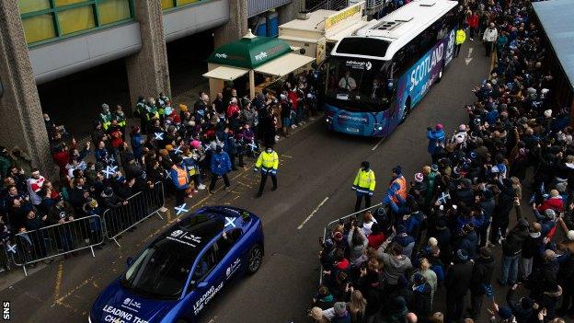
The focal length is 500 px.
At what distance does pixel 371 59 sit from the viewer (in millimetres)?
15312

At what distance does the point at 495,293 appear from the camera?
9938mm

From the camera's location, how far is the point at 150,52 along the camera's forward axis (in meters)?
18.3

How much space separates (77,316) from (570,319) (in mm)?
9164

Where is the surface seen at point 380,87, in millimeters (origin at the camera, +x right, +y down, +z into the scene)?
(2886, -2275, 15602)

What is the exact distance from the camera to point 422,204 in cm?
1057

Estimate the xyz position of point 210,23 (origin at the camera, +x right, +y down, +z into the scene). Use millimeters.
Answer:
(-3262, -5860, 21438)

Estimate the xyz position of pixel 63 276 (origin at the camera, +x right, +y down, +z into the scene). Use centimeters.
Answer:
(-477, 245, 1075)

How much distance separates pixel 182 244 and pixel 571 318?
7.20 metres

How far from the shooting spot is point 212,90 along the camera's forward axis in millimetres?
20000

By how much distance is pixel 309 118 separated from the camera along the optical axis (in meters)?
19.2

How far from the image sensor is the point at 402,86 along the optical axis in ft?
55.3

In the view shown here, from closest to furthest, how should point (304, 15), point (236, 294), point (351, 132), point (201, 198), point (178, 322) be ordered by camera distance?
point (178, 322)
point (236, 294)
point (201, 198)
point (351, 132)
point (304, 15)

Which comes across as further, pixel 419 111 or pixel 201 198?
pixel 419 111

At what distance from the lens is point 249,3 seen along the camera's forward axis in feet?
76.7

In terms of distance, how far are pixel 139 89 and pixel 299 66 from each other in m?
6.11

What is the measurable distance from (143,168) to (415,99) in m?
10.7

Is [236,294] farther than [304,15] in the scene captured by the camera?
No

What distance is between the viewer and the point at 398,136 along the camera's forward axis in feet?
57.4

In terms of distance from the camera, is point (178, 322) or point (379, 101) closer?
point (178, 322)

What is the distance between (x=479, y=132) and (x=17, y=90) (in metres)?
12.5

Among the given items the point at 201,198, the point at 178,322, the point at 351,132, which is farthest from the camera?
the point at 351,132

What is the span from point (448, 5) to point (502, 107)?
944 cm
